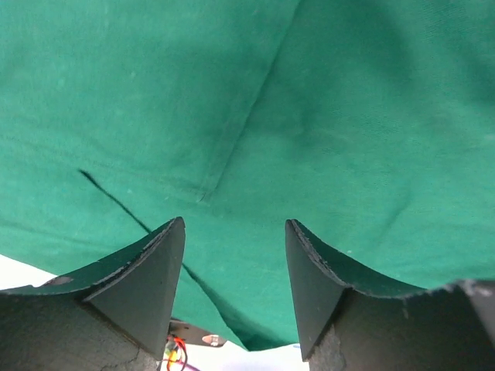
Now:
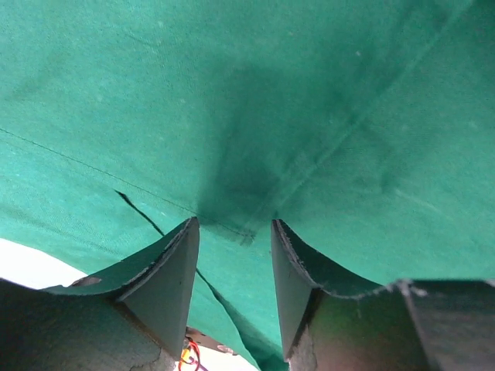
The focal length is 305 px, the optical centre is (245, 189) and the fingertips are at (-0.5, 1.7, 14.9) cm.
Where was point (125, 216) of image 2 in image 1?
[95, 203]
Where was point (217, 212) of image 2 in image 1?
[176, 176]
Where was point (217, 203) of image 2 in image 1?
[175, 167]
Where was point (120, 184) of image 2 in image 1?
[86, 165]
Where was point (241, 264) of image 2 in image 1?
[207, 230]
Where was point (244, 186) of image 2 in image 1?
[195, 144]
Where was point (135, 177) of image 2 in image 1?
[100, 154]
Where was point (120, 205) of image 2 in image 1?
[89, 190]
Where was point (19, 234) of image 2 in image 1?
out of view
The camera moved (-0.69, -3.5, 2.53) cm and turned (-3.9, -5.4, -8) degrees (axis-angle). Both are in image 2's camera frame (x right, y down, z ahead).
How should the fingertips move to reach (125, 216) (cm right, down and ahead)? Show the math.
In image 1: (95, 203)
Lens distortion: small
Corrected for the turn = (95, 203) rotated by (3.9, 5.4, 8) degrees = (130, 164)
Disparity in y = 164 - 216 = -52 px
Pixels from centre = 164 - 189 = -25 px
Depth = (focal length · move down - pixels from centre · move ahead) / disparity = (305 · (-3.5) - (-25) · 2.53) / (-52) = (-1067.5 - (-63.25)) / (-52) = -1004.25 / (-52) = 19.3 cm
Right of the camera = (x - centre x) · depth / focal length = (125 - 245) · 19.3 / 305 = -7.6 cm
Down from the camera = (y - centre y) · depth / focal length = (216 - 189) · 19.3 / 305 = 1.7 cm
Offset = (right, down, depth) - fingertips = (-7.6, 1.7, 19.3) - (-0.5, 1.7, 14.9) = (-7.1, 0.0, 4.4) cm
Between the fingers? no
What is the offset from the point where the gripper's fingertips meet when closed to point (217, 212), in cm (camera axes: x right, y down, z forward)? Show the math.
In image 1: (176, 176)
Lens distortion: small
Corrected for the turn = (176, 176) rotated by (3.9, 5.4, 8) degrees = (209, 148)
Disparity in y = 148 - 212 = -64 px
Pixels from centre = 148 - 189 = -41 px
Depth = (focal length · move down - pixels from centre · move ahead) / disparity = (305 · (-3.5) - (-41) · 2.53) / (-64) = (-1067.5 - (-103.73)) / (-64) = -963.77 / (-64) = 15.1 cm
Right of the camera = (x - centre x) · depth / focal length = (217 - 245) · 15.1 / 305 = -1.4 cm
Down from the camera = (y - centre y) · depth / focal length = (212 - 189) · 15.1 / 305 = 1.1 cm
Offset = (right, down, depth) - fingertips = (-1.4, 1.1, 15.1) - (-0.5, 1.7, 14.9) = (-0.9, -0.6, 0.2) cm
Between the fingers? maybe
